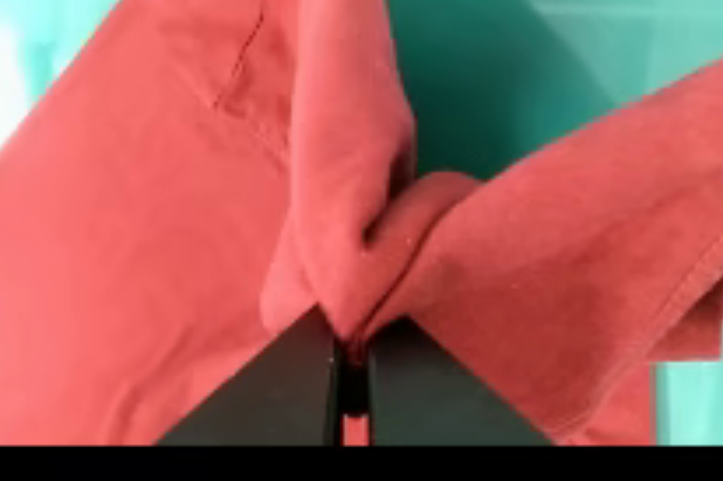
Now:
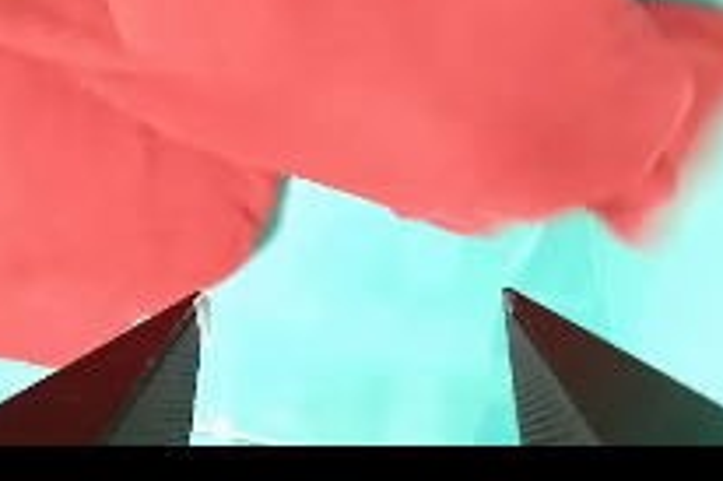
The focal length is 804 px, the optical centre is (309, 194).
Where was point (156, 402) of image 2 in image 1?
on the gripper
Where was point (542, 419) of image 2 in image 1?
on the gripper
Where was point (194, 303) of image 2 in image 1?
on the gripper
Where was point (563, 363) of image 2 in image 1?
on the gripper
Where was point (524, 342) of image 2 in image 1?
on the gripper
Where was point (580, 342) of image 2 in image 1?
on the gripper
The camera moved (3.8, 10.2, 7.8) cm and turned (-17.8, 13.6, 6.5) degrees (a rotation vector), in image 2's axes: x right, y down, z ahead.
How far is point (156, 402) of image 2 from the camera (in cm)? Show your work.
Match in image 1: it moves with the camera, so can't triangulate
Estimated depth ≈ 13.8 cm
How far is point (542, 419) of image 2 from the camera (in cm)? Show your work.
Match in image 1: it moves with the camera, so can't triangulate
Estimated depth ≈ 14.2 cm
